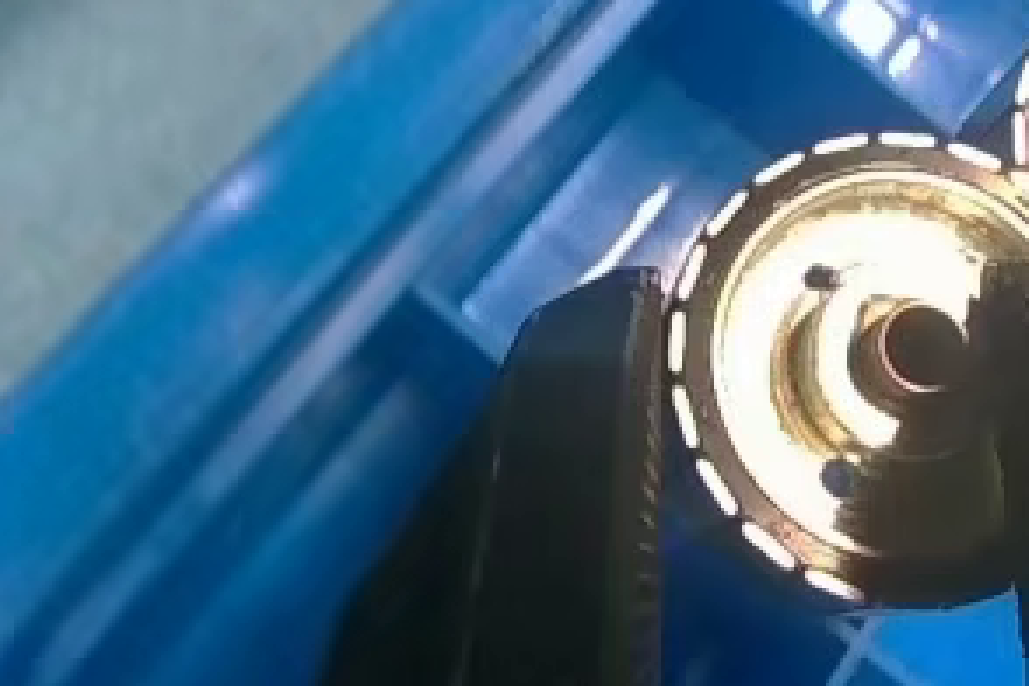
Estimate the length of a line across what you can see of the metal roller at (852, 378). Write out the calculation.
Physical size ≈ 3.8 cm
Opposite edges: (805, 583), (910, 133)
Apparent size = sqrt((910 - 805)^2 + (583 - 133)^2) = 462 px
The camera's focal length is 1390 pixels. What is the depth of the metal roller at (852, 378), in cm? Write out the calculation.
Distance = focal length * physical size / apparent size = 1390 * 3.8 / 462 = 11.4 cm
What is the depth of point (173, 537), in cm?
11.3
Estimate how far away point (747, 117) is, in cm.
19.2
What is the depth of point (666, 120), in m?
0.194
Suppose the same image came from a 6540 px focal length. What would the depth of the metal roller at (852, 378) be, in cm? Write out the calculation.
Distance = focal length * physical size / apparent size = 6540 * 3.8 / 462 = 53.8 cm
